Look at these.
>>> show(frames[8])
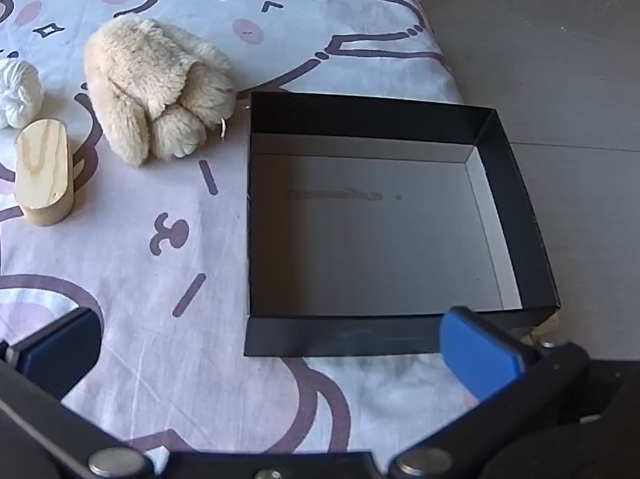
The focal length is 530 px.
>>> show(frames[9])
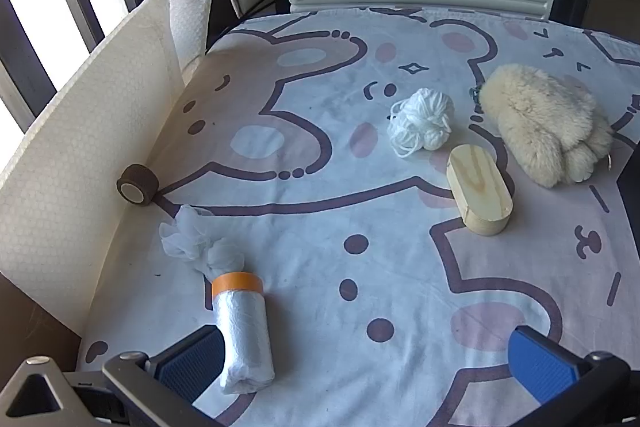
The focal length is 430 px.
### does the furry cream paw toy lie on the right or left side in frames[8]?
left

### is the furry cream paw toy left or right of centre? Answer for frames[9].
right

